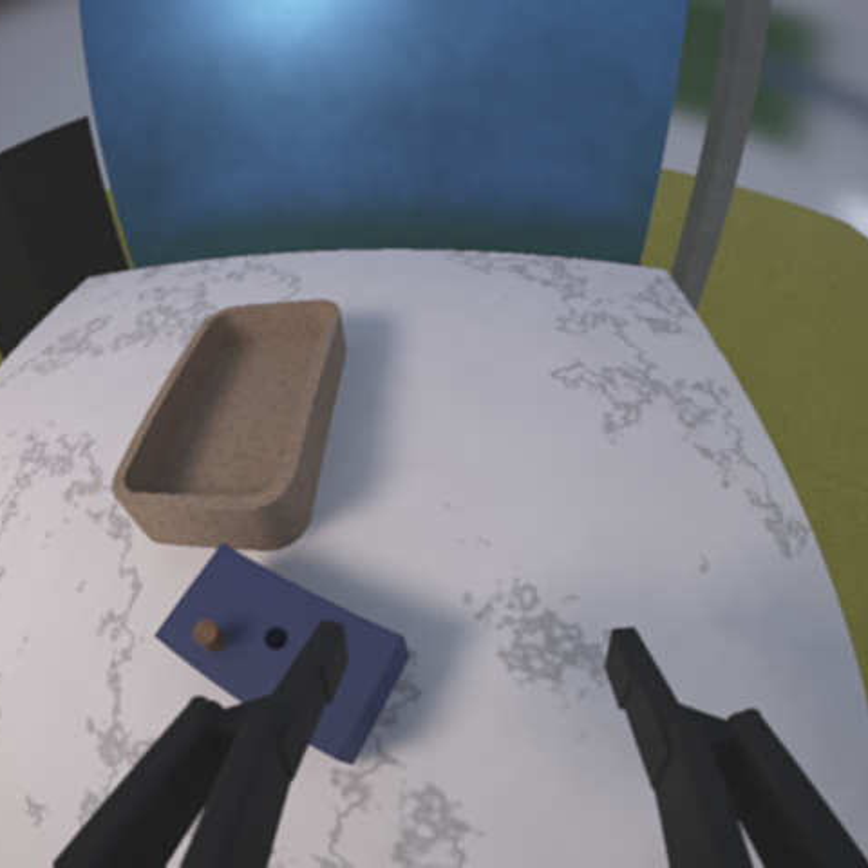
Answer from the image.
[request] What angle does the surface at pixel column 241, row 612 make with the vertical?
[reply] 90 degrees
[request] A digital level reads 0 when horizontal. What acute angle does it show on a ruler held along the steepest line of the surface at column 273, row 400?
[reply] 0 degrees
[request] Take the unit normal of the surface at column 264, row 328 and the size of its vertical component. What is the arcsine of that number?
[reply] 0 degrees
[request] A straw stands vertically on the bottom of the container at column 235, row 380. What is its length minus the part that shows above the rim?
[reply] 1.1 inches
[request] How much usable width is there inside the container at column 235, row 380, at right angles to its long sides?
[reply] 3.5 inches
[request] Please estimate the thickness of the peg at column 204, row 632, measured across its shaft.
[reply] 0.4 inches
